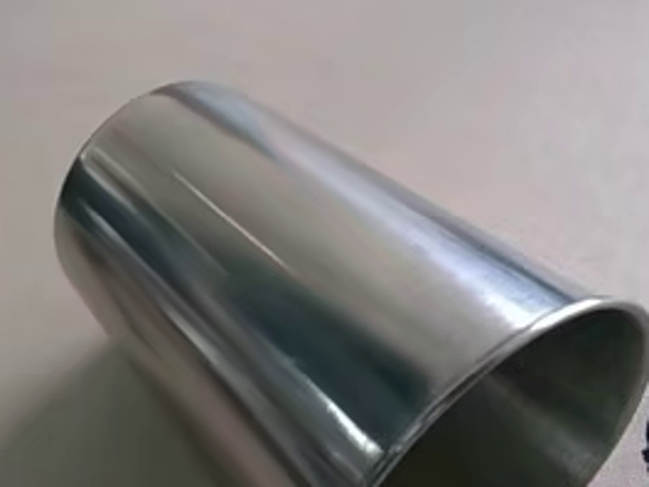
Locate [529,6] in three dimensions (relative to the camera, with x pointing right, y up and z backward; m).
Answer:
(0.045, 0.053, -0.231)

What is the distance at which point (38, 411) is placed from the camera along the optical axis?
0.554 feet

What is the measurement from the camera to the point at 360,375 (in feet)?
0.383

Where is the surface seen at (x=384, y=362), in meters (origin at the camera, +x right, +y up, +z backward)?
(0.007, -0.014, -0.117)

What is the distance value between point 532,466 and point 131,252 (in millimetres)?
69

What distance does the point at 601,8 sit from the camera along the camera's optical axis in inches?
9.01

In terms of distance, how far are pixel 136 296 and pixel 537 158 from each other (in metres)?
0.093

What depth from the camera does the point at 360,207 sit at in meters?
0.138

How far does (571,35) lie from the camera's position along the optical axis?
0.224 m

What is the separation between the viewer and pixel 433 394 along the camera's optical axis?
11.1 centimetres

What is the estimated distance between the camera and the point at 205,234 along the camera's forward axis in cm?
14.1

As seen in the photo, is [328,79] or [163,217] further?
[328,79]

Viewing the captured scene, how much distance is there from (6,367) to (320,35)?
10.6 cm

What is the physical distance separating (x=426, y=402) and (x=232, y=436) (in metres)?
0.029

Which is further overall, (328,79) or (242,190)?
(328,79)

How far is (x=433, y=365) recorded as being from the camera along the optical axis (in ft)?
0.374

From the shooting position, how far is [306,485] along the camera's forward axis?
11.5 cm

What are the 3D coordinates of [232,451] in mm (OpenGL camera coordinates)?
(-12, -28, -127)
